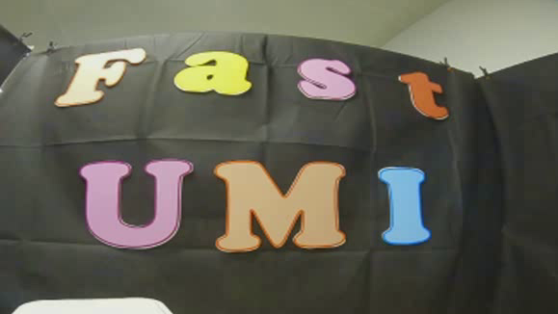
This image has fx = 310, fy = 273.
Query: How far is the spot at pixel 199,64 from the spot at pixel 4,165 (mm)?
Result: 725 millimeters
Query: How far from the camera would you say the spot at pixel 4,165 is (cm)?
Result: 68.2 centimeters
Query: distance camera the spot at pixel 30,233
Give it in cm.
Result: 63.5 centimeters
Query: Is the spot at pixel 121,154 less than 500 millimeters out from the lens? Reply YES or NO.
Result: NO
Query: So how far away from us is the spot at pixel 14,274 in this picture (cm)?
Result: 57.7 centimeters
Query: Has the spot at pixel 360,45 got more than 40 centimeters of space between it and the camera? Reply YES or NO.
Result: YES
